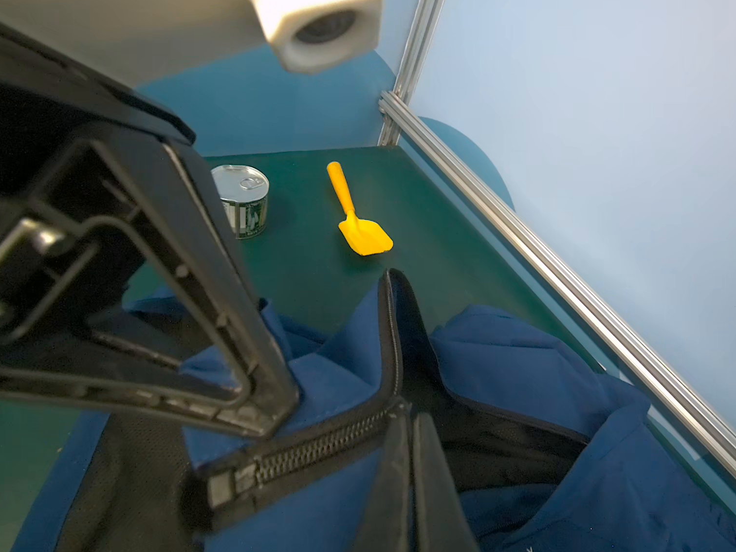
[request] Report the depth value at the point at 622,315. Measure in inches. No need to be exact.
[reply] 18
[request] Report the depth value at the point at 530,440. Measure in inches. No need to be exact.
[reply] 13
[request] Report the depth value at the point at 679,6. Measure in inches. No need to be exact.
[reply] 13
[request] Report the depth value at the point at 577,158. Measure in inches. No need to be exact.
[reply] 18
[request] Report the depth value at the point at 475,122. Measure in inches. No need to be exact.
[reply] 24
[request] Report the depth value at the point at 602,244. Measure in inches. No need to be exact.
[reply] 18
